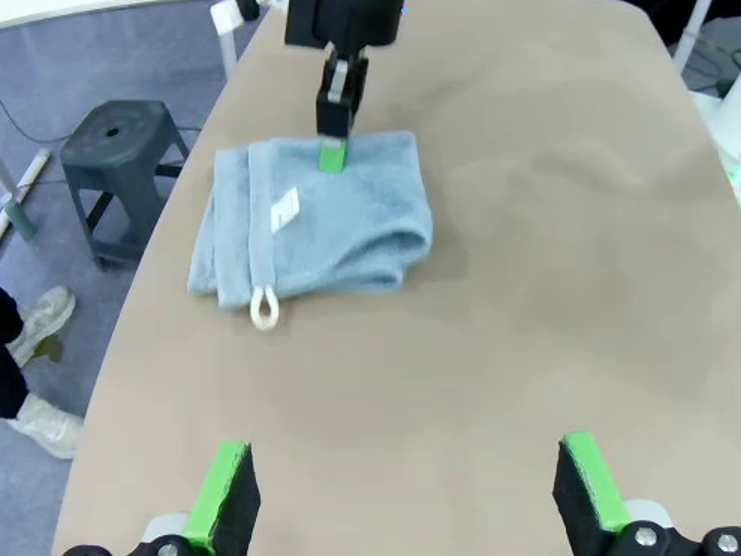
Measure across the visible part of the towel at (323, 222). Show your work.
True size ≈ 20.3 cm
Edges: (194, 249), (426, 202)
Size in the image = √((426 - 194)² + (249 - 202)²) = 237 px
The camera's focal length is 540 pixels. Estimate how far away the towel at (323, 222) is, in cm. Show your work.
Distance = focal length × true size / size in the image = 540 × 20.3 / 237 = 46.3 cm
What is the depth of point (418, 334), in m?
0.42
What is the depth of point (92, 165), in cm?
116.2
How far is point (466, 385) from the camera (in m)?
0.40
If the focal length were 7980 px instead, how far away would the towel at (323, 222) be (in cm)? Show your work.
Distance = focal length × true size / size in the image = 7980 × 20.3 / 237 = 683.5 cm
